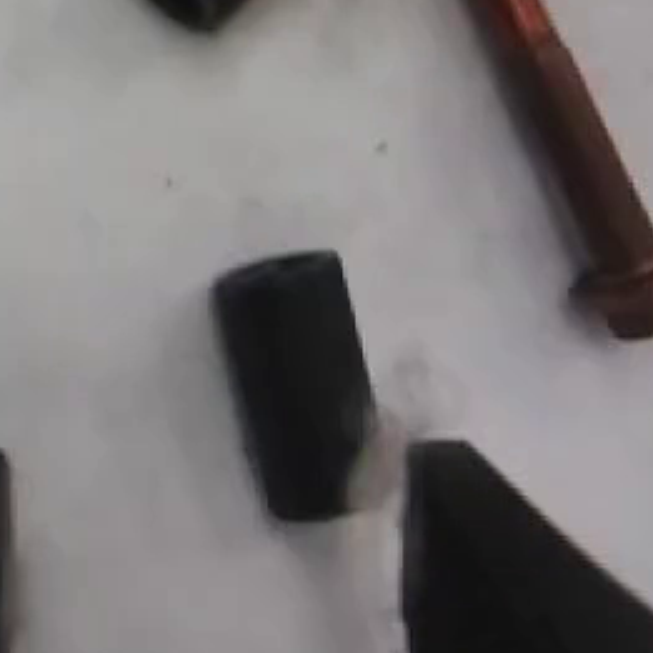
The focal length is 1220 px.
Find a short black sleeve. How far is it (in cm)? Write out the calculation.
Pixel: (296, 384)
Edges: (273, 258), (331, 516)
Apparent size = √((331 - 273)² + (516 - 258)²) = 264 px
True size ≈ 3.6 cm
Depth = focal length × true size / apparent size = 1220 × 3.6 / 264 = 16.6 cm
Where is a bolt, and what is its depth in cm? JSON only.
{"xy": [564, 111], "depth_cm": 18.4}
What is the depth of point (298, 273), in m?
0.17
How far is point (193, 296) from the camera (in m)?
0.18
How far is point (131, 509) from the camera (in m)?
0.18
